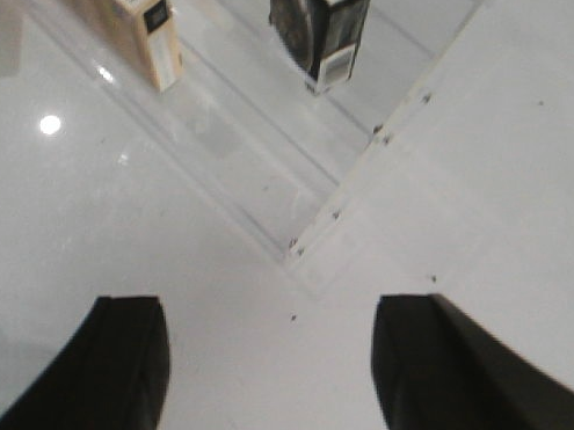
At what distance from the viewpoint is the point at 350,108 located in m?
0.387

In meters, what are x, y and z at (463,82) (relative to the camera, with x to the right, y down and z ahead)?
(0.121, -0.091, 0.398)

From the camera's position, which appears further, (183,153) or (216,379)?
(183,153)

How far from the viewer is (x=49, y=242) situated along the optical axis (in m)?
0.349

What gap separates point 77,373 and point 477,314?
30.0 cm

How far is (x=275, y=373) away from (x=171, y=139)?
162mm

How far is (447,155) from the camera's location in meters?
0.380

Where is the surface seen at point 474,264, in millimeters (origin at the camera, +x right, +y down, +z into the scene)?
(114, 30, 359)

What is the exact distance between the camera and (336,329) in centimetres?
34.3

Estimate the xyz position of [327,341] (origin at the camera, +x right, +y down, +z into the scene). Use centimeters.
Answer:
(2.3, 7.4, 34.0)

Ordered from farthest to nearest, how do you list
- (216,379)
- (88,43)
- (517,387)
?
(88,43) > (216,379) > (517,387)

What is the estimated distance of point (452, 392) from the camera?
0.294 ft

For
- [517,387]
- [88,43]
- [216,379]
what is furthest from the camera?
[88,43]

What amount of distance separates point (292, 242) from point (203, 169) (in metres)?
0.075

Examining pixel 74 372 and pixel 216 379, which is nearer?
pixel 74 372

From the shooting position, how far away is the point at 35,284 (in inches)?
13.43

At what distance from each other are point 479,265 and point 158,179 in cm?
20.8

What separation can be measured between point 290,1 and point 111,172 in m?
0.170

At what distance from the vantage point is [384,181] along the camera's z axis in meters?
0.372

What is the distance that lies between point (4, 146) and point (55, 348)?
13.7cm

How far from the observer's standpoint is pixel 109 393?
0.085 m

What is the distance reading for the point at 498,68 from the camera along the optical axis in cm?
40.3

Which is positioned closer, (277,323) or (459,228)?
(277,323)
